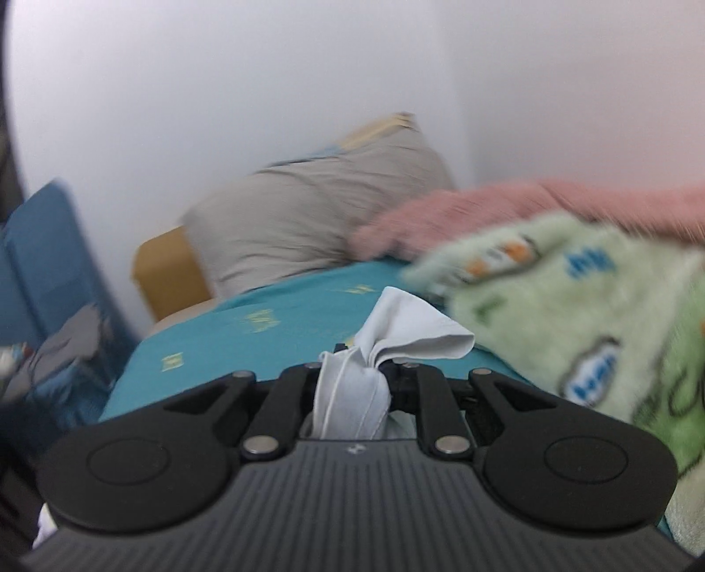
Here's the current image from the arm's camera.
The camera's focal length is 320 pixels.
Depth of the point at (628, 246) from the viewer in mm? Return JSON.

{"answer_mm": 281}

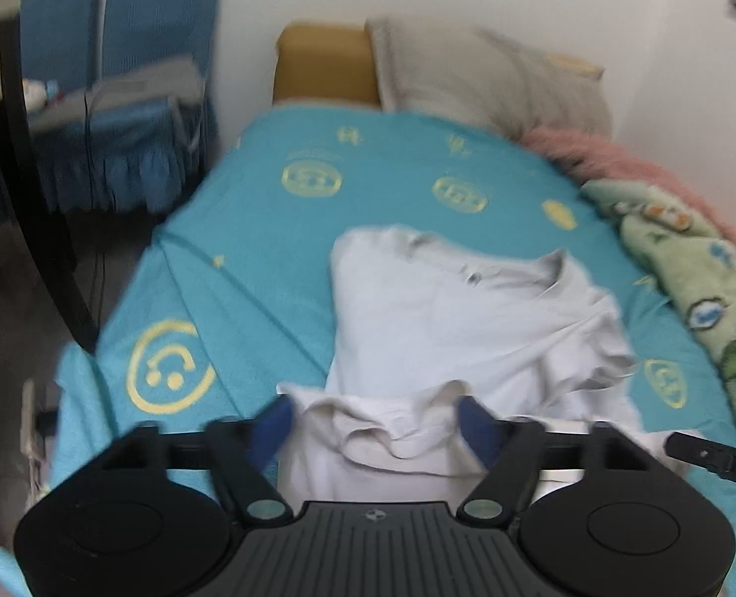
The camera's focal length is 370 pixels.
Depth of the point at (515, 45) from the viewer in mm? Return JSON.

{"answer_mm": 709}

